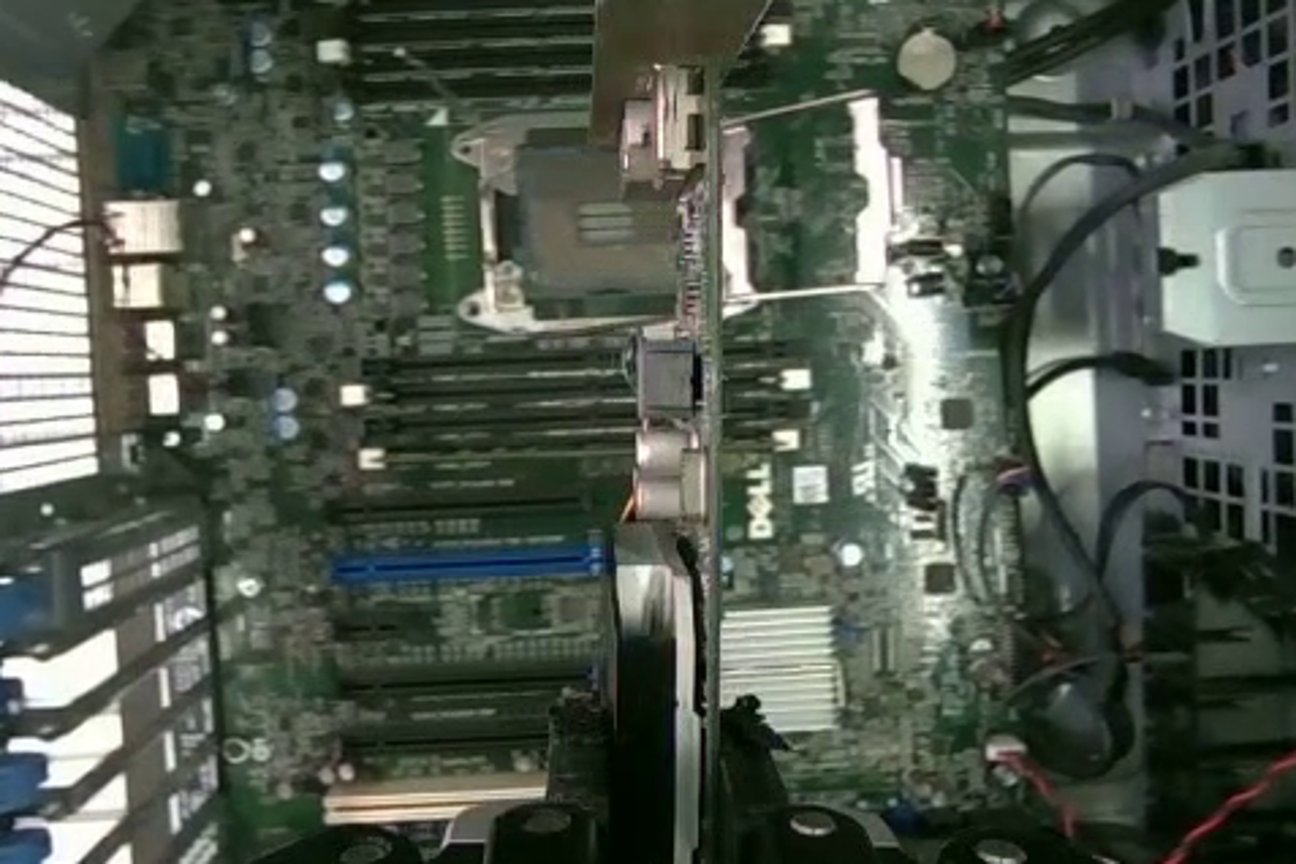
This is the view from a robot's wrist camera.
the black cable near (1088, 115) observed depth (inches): 15.1
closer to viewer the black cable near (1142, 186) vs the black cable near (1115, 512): black cable near (1142, 186)
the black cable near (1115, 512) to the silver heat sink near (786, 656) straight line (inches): 4.8
